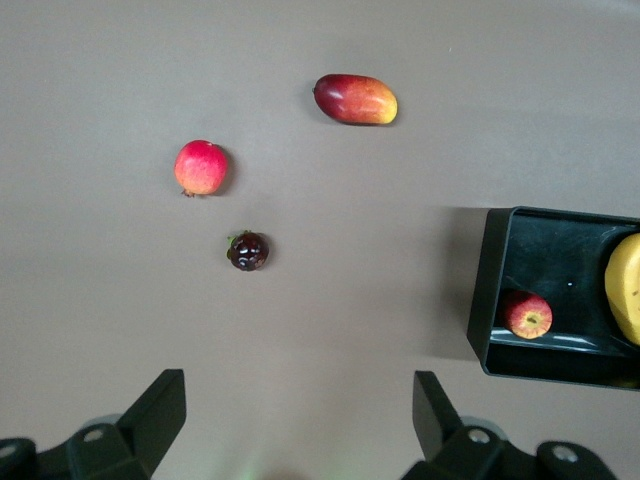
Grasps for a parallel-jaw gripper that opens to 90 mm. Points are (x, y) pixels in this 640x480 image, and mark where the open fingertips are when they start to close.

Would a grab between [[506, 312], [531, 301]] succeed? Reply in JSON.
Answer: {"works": false, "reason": "too_narrow"}

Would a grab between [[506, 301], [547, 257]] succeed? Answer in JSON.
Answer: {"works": false, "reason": "finger_hits_object"}

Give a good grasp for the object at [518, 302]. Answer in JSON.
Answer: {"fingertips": [[502, 333], [539, 289]]}

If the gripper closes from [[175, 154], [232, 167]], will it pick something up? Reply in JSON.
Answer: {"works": true}

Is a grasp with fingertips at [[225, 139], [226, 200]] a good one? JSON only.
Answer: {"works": false, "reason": "slips"}

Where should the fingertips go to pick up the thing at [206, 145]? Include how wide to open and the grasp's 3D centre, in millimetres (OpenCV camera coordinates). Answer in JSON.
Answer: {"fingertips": [[202, 198], [204, 136]], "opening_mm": 90, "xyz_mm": [-178, -114, 576]}

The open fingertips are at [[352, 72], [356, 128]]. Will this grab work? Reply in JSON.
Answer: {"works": true}

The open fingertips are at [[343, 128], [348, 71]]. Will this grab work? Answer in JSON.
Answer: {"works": true}

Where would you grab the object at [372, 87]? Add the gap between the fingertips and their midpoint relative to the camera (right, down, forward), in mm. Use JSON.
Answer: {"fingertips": [[352, 130], [356, 70]], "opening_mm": 83, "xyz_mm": [46, -209, 564]}

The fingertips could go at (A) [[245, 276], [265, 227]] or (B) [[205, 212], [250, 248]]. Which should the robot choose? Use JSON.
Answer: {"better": "A", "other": "finger_hits_object"}

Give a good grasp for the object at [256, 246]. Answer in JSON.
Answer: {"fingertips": [[234, 230], [266, 269]]}

